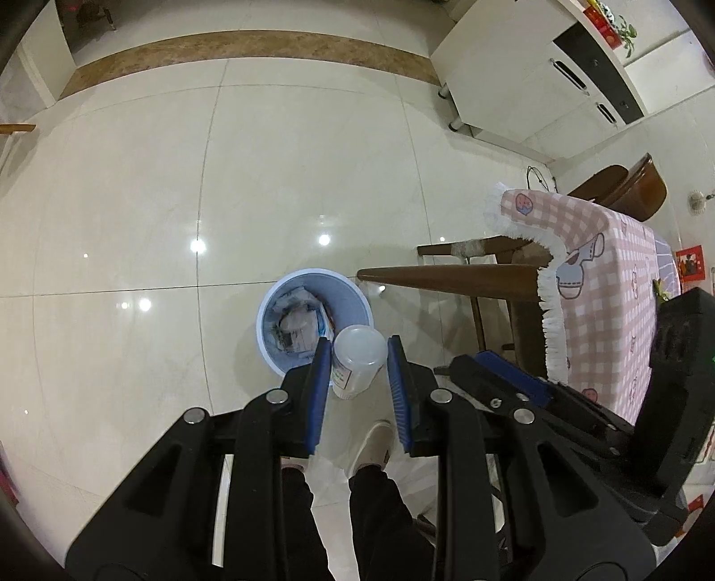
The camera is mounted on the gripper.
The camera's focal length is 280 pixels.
Which has the lower depth value, the small translucent white plastic bottle at (359,363) or the glossy cream tile floor at (224,179)?
The small translucent white plastic bottle is nearer the lens.
please estimate depth for the round pale-blue plastic bin at (314,329)
715 mm.
What's the z-distance of pixel (127,262) from the camera?
Pixel (127,262) sits about 609 mm away.
